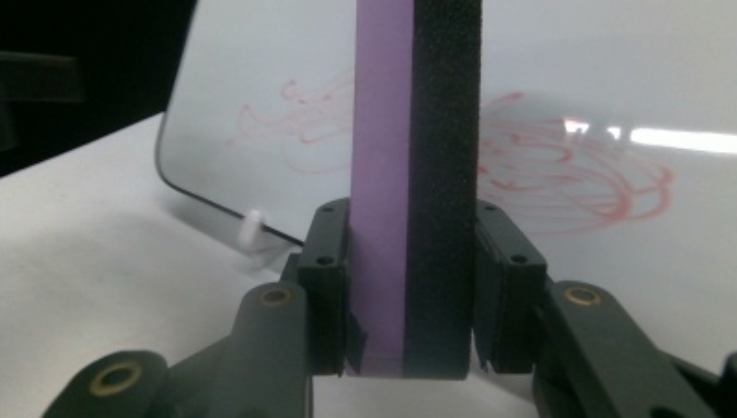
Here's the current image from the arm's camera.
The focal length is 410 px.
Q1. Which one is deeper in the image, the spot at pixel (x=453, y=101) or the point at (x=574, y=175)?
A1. The point at (x=574, y=175).

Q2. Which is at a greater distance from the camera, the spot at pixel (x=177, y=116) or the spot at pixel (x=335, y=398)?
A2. The spot at pixel (x=177, y=116).

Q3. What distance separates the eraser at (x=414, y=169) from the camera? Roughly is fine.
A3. 3 inches.

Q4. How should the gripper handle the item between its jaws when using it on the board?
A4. Keep a firm grip on its sides and press the dark, felt-like face flat against the board.

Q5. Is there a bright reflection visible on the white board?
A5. Yes, a bright reflection of light is visible on the right side of the board.

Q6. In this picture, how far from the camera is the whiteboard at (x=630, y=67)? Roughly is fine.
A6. 6 inches.

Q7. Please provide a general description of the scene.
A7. A dark gripper holds an upright block with a purple side and a black, felt-like side. Behind it, a glossy white board with a rounded corner bears red marks and reflects a bright light. A pale surface lies beneath the board, and the upper left corner of the view is dark.

